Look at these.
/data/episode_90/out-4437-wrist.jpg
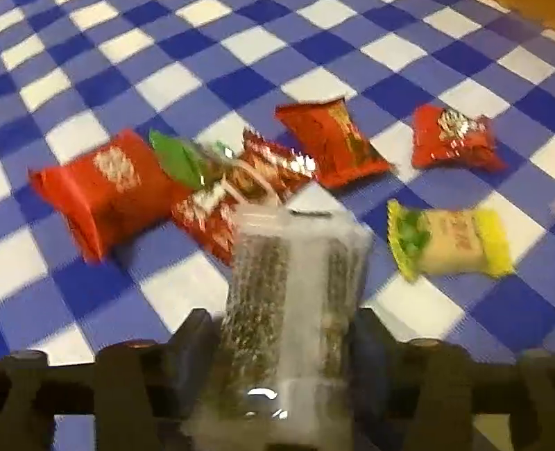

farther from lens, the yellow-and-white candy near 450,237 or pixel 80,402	the yellow-and-white candy near 450,237
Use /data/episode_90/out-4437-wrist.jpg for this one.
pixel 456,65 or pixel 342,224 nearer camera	pixel 342,224
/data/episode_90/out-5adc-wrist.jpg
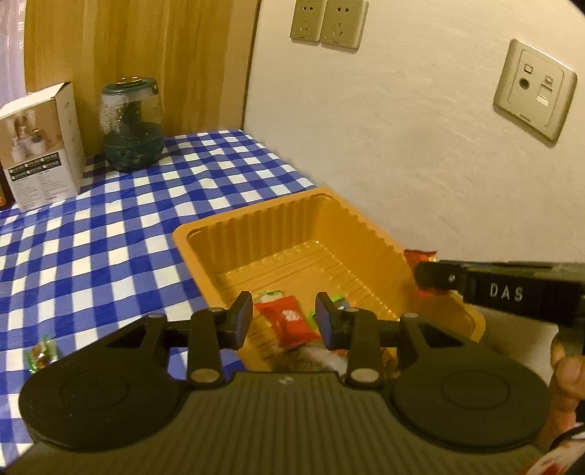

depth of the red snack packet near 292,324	9.2in
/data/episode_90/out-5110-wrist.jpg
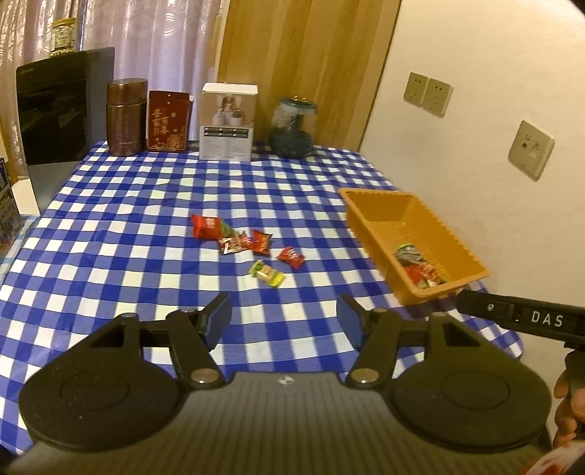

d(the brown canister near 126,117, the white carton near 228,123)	10.5in
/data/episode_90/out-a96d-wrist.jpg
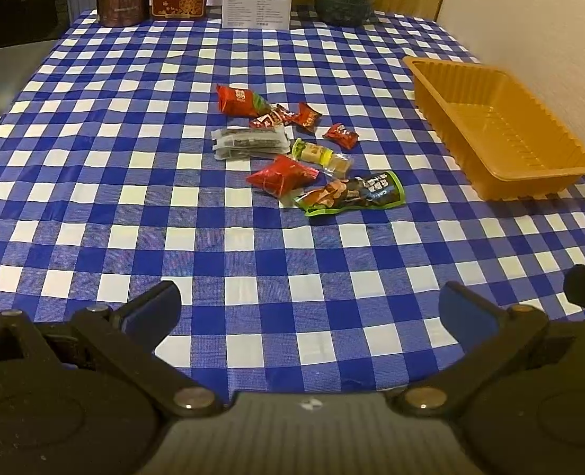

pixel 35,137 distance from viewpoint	16.6in
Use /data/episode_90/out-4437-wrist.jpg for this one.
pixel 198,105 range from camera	9.8in
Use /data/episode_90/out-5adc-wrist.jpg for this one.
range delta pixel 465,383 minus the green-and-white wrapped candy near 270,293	-9.3in
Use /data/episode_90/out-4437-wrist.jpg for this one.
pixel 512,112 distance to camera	9.3in
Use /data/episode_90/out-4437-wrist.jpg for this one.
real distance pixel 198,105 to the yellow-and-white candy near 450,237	5.4in
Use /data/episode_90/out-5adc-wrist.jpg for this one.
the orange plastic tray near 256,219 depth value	12.1in
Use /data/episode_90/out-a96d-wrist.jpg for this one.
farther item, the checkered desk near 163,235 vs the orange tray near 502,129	the orange tray
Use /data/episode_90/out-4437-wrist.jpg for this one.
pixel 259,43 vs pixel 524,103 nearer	pixel 524,103
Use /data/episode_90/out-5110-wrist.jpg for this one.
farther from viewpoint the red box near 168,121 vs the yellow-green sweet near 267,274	the red box
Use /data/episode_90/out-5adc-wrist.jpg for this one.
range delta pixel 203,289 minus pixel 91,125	-8.4in
